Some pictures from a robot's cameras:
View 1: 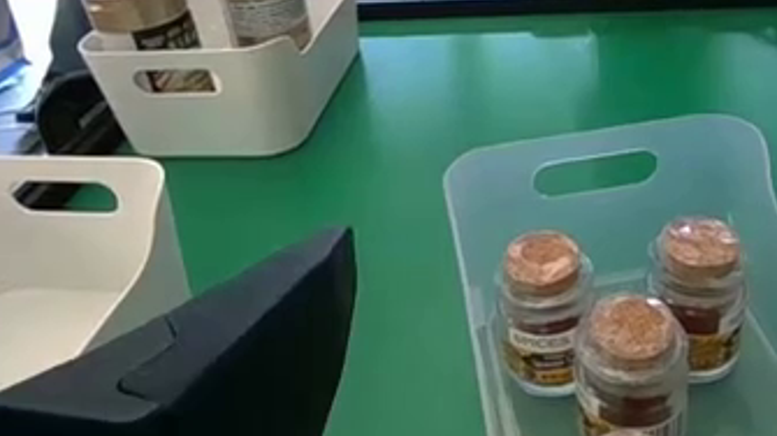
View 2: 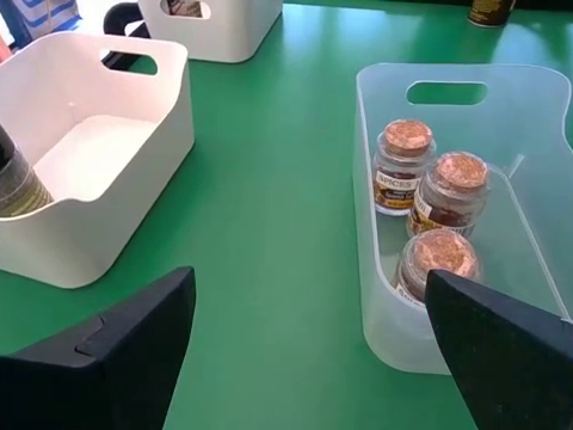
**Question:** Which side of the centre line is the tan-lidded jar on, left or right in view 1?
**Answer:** Right

